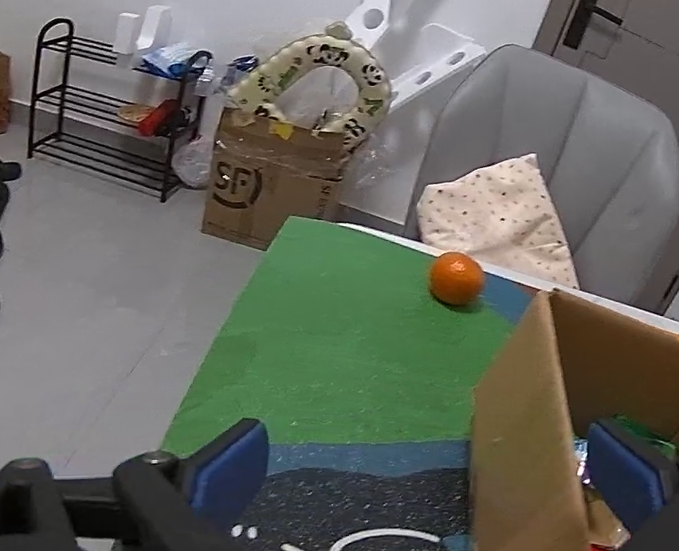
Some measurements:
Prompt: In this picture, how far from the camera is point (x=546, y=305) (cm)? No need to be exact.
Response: 28cm

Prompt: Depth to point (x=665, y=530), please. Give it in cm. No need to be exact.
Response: 7cm

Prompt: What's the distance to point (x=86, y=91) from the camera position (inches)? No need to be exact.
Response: 80in

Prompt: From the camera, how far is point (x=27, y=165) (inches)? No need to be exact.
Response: 78in

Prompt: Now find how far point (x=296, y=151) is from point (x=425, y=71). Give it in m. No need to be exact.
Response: 0.48m

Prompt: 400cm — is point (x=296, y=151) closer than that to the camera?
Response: Yes

